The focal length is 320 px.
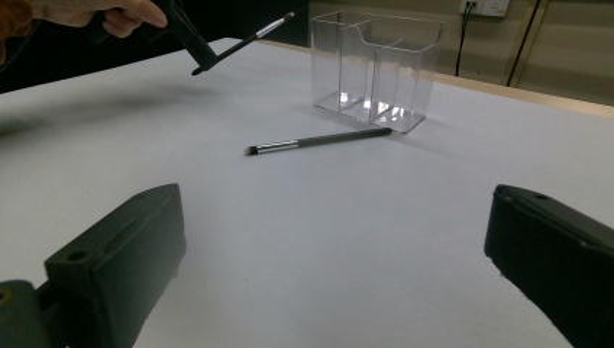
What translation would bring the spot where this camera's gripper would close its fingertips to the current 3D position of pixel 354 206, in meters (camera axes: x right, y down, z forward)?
(0.028, 0.019, 0.132)

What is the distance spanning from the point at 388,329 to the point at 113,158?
0.29 m

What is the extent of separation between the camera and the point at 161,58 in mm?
581

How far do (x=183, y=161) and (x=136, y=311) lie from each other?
0.838ft

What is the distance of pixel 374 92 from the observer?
0.33 metres

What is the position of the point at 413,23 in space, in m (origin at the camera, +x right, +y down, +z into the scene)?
(0.110, -0.153, 0.322)

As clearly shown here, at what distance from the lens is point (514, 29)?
4.041ft

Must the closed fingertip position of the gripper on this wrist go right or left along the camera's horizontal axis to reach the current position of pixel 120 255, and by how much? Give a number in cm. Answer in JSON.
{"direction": "left", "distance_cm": 4.4}

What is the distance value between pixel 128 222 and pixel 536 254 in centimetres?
9.4

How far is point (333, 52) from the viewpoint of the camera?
336 mm

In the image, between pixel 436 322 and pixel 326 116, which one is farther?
pixel 326 116

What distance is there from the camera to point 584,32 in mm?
1110

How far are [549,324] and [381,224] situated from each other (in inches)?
4.20

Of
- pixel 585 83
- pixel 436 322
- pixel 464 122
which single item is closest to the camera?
pixel 436 322

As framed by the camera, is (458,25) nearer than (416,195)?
No

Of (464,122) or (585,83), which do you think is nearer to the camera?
(464,122)

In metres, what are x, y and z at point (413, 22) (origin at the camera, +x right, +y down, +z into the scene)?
(0.110, -0.155, 0.322)

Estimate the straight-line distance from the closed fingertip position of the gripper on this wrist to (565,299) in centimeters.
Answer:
6.8

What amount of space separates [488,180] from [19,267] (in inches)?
13.95

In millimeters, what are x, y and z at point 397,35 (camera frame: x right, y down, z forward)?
(98, -148, 338)

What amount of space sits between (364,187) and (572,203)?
0.16 m

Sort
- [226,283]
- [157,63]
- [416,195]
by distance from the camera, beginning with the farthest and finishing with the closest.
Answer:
1. [157,63]
2. [416,195]
3. [226,283]

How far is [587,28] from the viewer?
110.1 cm

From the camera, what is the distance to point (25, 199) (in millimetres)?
264

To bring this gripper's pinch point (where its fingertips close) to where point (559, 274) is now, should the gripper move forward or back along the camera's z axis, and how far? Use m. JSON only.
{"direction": "back", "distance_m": 0.042}

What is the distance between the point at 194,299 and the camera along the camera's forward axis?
0.18 metres

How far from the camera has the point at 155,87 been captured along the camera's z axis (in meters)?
0.46
